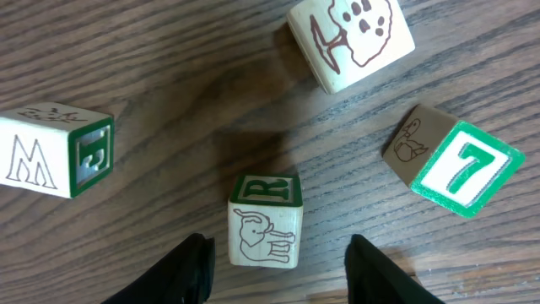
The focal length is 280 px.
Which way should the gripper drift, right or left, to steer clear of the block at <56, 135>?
right
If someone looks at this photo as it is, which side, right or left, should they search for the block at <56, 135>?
left
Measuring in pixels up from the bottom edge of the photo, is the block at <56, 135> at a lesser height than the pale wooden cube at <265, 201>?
no
